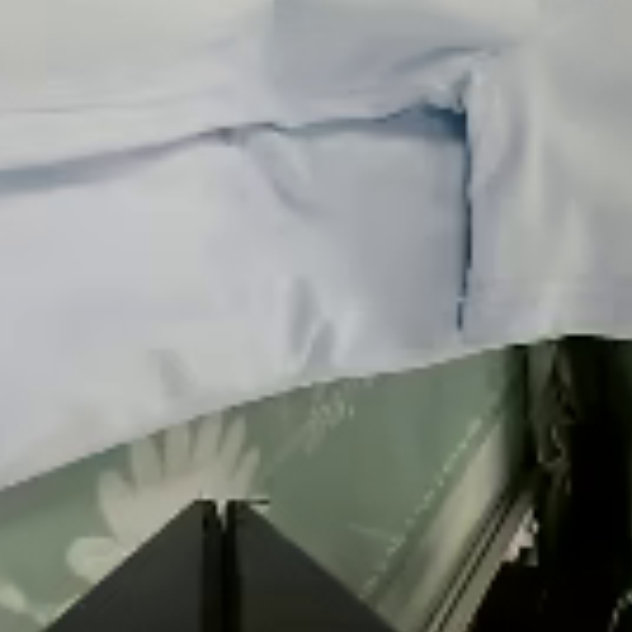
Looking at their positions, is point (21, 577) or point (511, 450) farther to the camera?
point (511, 450)

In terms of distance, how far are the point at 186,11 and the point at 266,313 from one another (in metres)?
0.103

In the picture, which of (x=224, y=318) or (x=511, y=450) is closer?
(x=224, y=318)

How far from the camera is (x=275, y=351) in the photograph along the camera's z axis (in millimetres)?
384

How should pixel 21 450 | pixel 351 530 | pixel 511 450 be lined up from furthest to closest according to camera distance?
1. pixel 511 450
2. pixel 351 530
3. pixel 21 450

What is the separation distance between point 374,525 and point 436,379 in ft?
0.278

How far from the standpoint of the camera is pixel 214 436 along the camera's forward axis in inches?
15.05

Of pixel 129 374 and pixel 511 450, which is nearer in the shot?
pixel 129 374

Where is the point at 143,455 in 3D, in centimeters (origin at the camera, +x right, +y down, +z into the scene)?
(-5.3, 4.3, 34.7)

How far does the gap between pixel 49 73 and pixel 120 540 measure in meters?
0.141

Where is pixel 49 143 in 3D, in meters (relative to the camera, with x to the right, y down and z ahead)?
(-0.067, -0.044, 0.285)

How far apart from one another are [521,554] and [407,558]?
7.48 inches

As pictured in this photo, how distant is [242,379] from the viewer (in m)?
0.372

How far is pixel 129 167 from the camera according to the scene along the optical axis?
31.8cm

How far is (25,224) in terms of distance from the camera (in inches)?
11.21

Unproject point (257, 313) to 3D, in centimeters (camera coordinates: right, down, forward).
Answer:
(-1.9, -0.1, 37.3)

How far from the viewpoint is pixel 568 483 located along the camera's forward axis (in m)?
0.747

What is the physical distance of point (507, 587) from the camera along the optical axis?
26.79 inches

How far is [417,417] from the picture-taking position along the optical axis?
0.541 meters

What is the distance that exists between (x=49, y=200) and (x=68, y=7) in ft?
0.160

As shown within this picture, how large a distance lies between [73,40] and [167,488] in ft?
0.476

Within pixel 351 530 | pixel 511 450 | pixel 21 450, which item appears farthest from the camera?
pixel 511 450

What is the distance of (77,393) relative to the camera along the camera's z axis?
0.307 meters
